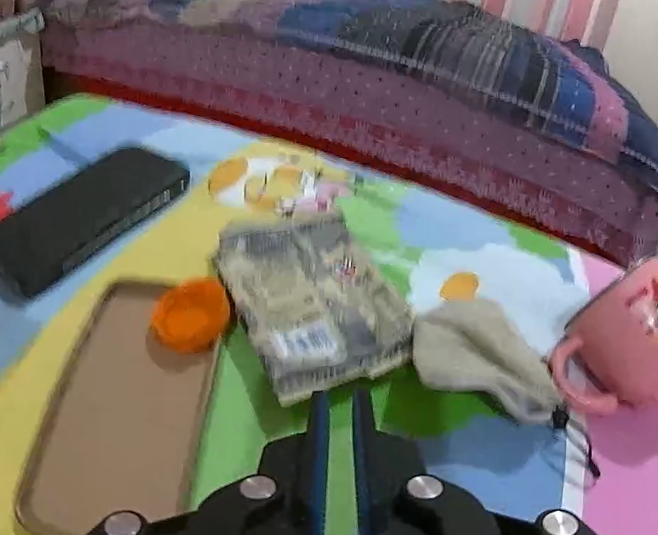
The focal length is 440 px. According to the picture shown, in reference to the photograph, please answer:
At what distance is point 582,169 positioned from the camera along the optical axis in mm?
810

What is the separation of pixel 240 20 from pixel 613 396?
3.679 feet

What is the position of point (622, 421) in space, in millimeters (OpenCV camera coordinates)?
(175, 90, 208)

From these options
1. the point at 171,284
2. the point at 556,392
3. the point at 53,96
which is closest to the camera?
the point at 556,392

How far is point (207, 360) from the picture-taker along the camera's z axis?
0.678 ft

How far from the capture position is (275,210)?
30.4cm

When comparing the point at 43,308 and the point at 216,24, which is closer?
the point at 43,308

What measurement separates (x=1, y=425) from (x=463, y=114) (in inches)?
36.89

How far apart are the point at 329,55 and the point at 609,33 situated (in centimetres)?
162.6

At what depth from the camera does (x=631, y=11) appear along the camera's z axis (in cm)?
146.1

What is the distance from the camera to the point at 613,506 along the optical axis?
166mm

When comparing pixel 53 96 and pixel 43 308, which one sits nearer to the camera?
pixel 43 308

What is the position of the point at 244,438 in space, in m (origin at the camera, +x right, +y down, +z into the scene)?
(-0.038, 0.075, 0.182)

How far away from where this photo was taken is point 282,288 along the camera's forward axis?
22.5cm

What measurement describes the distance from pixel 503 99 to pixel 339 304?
0.79 meters

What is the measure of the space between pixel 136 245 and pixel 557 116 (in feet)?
2.80

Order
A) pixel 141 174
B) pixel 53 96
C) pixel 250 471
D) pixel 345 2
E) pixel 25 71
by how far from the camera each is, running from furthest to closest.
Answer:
pixel 53 96 > pixel 25 71 > pixel 345 2 > pixel 141 174 > pixel 250 471

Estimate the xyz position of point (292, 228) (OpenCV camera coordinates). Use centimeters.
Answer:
(-2.2, -2.3, 26.4)

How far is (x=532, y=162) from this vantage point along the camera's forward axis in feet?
2.82

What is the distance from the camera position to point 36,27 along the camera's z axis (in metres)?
1.16

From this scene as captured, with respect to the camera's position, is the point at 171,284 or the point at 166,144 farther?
the point at 166,144

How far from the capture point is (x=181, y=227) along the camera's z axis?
283 mm

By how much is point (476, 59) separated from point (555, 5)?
198.2 centimetres
